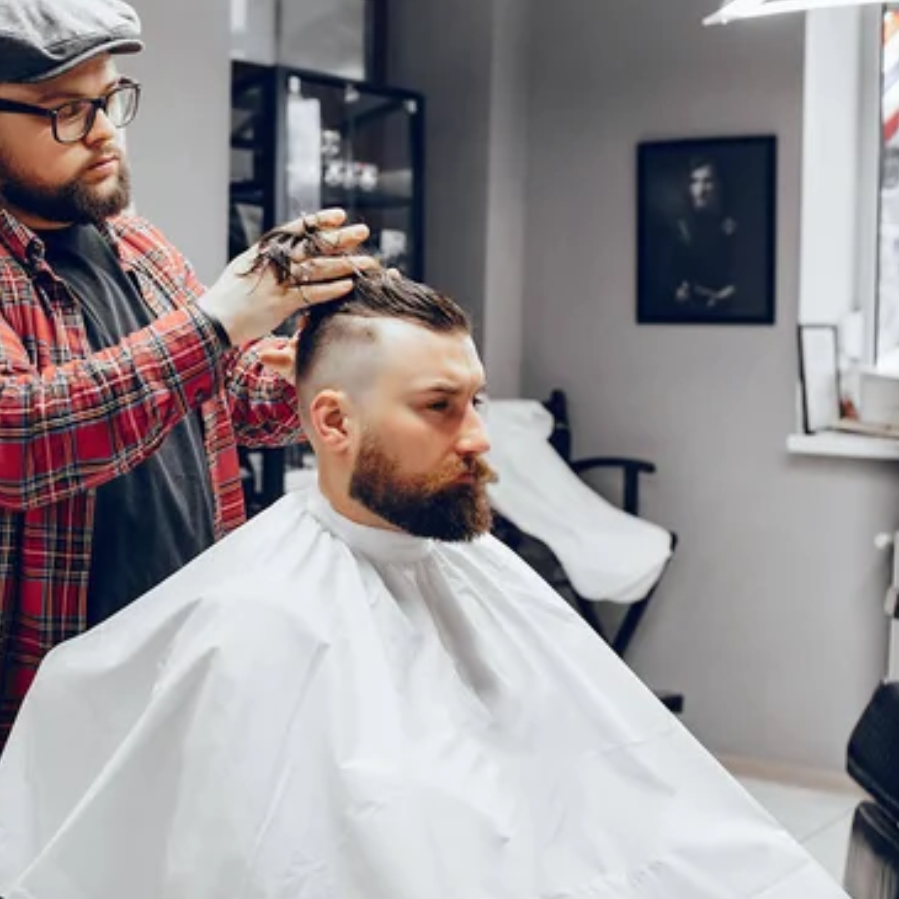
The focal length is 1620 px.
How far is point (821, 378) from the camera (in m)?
4.598
